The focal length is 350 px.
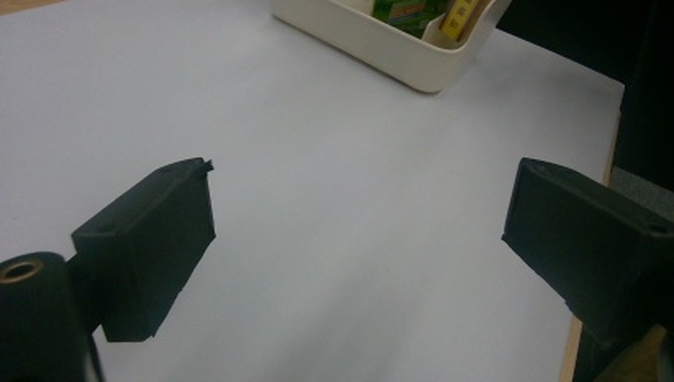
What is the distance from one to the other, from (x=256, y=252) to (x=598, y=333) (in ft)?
0.540

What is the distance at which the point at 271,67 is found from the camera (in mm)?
321

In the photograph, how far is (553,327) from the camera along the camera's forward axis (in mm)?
199

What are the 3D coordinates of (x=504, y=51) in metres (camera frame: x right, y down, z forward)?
(0.208, -0.169, 0.419)

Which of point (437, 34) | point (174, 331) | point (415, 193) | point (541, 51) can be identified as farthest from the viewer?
point (541, 51)

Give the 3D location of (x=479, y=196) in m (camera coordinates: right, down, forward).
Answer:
(0.108, 0.005, 0.257)

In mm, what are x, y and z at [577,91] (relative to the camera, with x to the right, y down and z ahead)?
(274, -111, 386)

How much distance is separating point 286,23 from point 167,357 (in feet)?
1.121

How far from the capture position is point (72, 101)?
0.833 feet

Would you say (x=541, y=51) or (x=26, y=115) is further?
(x=541, y=51)

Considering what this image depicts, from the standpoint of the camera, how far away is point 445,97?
33.6 cm

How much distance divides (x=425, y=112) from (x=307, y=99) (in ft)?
0.354

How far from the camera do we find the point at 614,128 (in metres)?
0.351

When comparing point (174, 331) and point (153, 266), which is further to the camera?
point (174, 331)

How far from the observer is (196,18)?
35.7 centimetres

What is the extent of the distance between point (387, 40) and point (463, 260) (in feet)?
0.664

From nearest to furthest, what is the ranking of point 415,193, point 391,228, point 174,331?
point 174,331, point 391,228, point 415,193

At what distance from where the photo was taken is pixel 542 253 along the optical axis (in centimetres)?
8.1

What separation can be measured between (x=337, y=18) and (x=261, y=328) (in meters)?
0.279

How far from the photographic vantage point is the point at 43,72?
0.269 m

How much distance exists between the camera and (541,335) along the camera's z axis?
0.194 meters

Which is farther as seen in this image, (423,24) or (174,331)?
(423,24)

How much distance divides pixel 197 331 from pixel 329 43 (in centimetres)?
29.7
